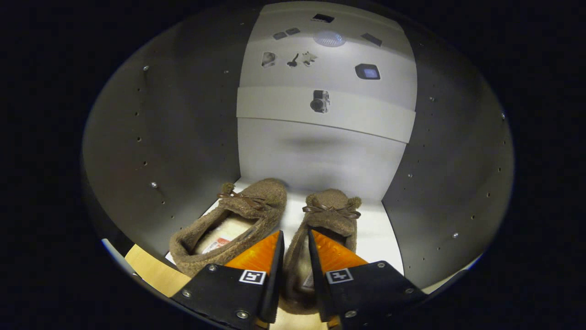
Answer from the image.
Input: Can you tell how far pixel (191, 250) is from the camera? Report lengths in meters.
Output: Around 0.110 meters
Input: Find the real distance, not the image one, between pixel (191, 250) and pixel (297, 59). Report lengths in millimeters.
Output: Around 362 millimeters
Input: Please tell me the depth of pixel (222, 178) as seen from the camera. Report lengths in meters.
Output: Around 0.269 meters
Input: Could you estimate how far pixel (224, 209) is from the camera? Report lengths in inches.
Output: Around 6.3 inches
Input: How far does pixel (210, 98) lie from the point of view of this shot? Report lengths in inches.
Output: Around 7.0 inches
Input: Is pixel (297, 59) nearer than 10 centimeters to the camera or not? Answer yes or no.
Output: No
